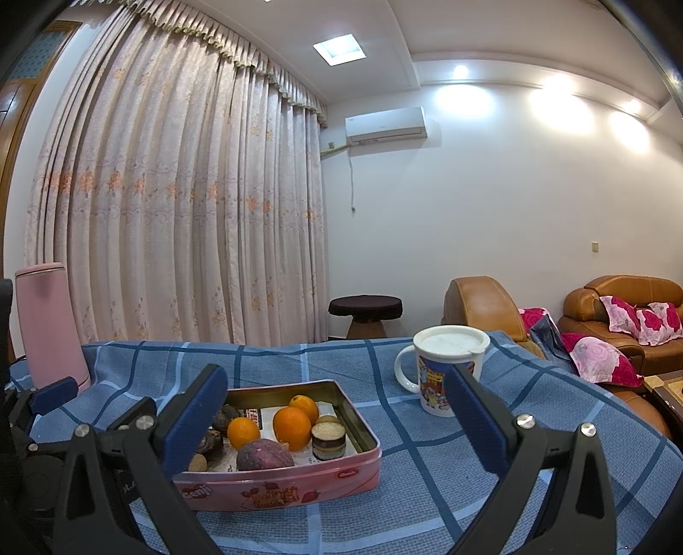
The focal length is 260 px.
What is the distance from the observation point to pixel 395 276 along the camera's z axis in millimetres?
2510

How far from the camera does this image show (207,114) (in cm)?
122.5

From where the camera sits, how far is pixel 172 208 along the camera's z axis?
3.662 ft

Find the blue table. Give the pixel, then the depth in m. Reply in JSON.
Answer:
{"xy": [448, 491], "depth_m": 0.162}

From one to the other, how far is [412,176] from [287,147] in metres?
1.211

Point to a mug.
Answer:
(439, 375)

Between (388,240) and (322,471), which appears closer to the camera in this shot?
(322,471)

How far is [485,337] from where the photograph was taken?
0.285 metres

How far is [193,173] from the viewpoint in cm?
122.8

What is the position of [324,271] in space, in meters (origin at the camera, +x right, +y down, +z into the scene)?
(-0.095, -0.208, 2.639)

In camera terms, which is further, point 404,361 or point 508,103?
point 508,103

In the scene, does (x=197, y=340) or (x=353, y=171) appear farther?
(x=353, y=171)

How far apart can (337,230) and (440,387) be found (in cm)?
252.1

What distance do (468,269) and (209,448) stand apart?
2.451 metres

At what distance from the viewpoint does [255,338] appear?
176.5 cm

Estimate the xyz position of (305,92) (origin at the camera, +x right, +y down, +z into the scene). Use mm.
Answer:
(-291, -2035, 2081)

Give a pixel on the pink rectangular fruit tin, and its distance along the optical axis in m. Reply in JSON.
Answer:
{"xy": [282, 483], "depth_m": 0.158}

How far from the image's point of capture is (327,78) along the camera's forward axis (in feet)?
6.490

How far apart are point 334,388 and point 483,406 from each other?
0.261 metres

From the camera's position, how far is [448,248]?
225.3cm
